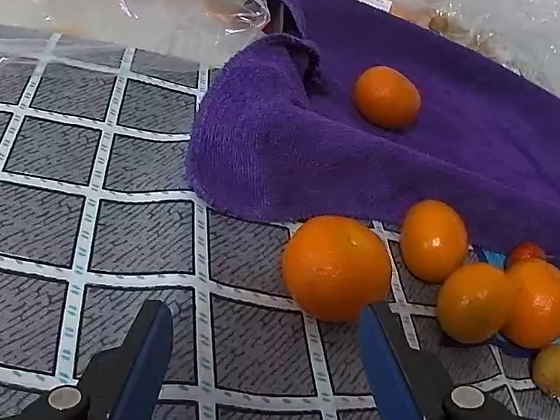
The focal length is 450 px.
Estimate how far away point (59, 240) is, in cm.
14.4
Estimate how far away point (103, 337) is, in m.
0.127
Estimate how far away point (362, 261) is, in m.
0.150
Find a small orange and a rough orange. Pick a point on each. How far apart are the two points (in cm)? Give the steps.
Small orange: at (384, 93), depth ≈ 24.3 cm
Rough orange: at (542, 307), depth ≈ 16.0 cm
Offset across the image ≈ 11.7 cm
Depth offset = 24.3 − 16.0 = 8.3 cm
Total distance = √(offset across the image² + depth offset²) = √(11.7² + 8.3²) = 14.3 cm
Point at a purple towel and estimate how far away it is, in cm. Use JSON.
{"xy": [282, 146], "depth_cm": 17.3}
